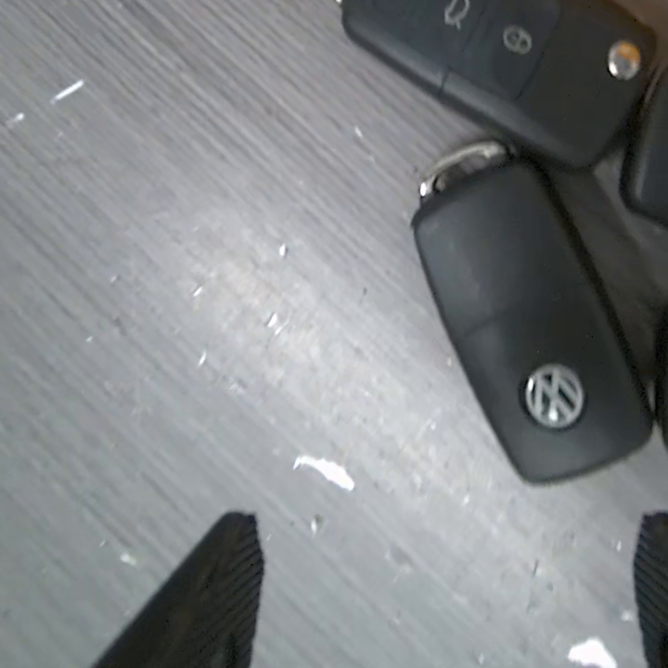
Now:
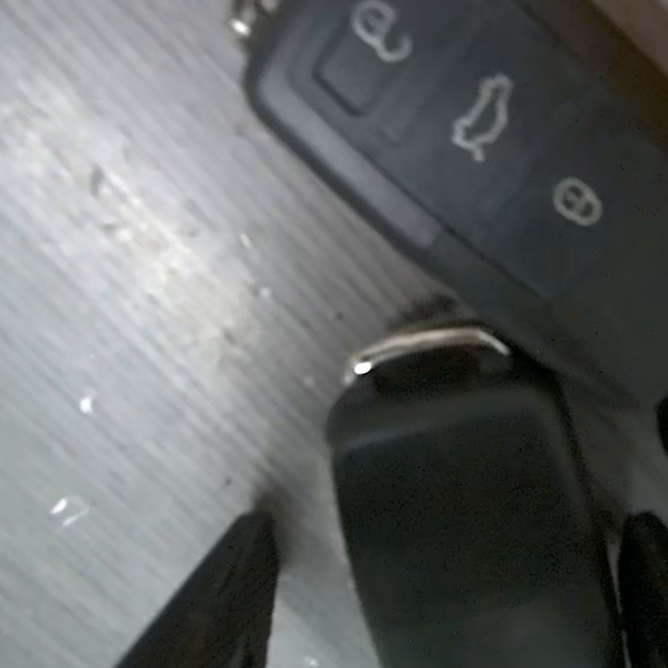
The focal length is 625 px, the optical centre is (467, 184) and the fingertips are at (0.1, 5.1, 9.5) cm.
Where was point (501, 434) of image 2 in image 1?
[506, 198]
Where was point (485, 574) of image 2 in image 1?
[518, 296]
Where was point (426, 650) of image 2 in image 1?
[489, 353]
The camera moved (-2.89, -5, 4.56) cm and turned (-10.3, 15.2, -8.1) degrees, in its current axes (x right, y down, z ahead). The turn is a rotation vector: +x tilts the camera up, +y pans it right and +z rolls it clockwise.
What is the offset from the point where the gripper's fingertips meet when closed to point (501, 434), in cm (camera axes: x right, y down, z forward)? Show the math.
In image 1: (506, 198)
Lens distortion: small
Without the rotation = (506, 198) rotated by (10.3, -15.2, 8.1) degrees = (344, 77)
Disparity in y = 77 - 434 = -357 px
Pixels from centre = 77 - 184 = -107 px
Depth = (focal length × move down - pixels from centre × move ahead) / disparity = (625 × (-5) - (-107) × 4.56) / (-357) = (-3125 - (-487.92)) / (-357) = -2637.08 / (-357) = 7.4 cm
Right of the camera = (x - centre x) × depth / focal length = (501 - 467) × 7.4 / 625 = 0.4 cm
Down from the camera = (y - centre y) × depth / focal length = (434 - 184) × 7.4 / 625 = 3.0 cm
Offset = (right, down, depth) - fingertips = (0.4, 3.0, 7.4) - (0.1, 5.1, 9.5) = (0.3, -2.1, -2.1) cm
Between the fingers? no
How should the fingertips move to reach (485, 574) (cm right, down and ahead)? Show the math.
In image 1: (518, 296)
Lens distortion: small
Without the rotation = (518, 296) rotated by (10.3, -15.2, 8.1) degrees = (343, 177)
Disparity in y = 177 - 574 = -397 px
Pixels from centre = 177 - 184 = -7 px
Depth = (focal length × move down - pixels from centre × move ahead) / disparity = (625 × (-5) - (-7) × 4.56) / (-397) = (-3125 - (-31.92)) / (-397) = -3093.08 / (-397) = 7.8 cm
Right of the camera ≈ 0.2 cm
Down from the camera ≈ 4.5 cm
Offset = (right, down, depth) - fingertips = (0.2, 4.5, 7.8) - (0.1, 5.1, 9.5) = (0.1, -0.6, -1.7) cm
Between the fingers? maybe
